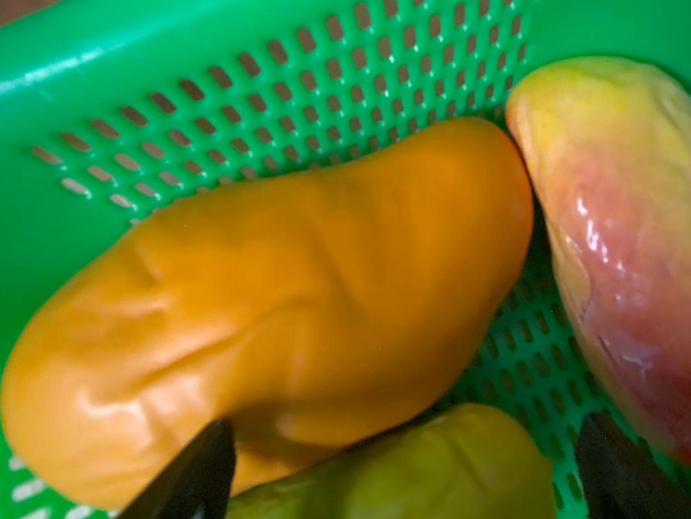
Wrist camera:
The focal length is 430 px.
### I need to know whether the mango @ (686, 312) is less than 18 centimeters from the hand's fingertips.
yes

